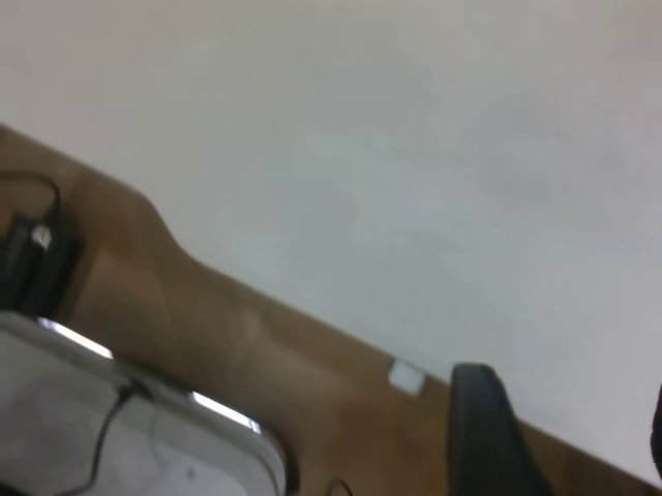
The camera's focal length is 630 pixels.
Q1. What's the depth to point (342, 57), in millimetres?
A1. 438

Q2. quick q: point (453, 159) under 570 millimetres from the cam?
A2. yes

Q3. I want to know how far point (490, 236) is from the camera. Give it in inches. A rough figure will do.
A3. 16

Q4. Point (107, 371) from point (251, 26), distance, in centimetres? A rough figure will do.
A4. 67

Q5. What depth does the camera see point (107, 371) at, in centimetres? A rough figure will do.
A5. 95

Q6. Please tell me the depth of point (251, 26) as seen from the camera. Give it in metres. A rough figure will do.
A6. 0.44

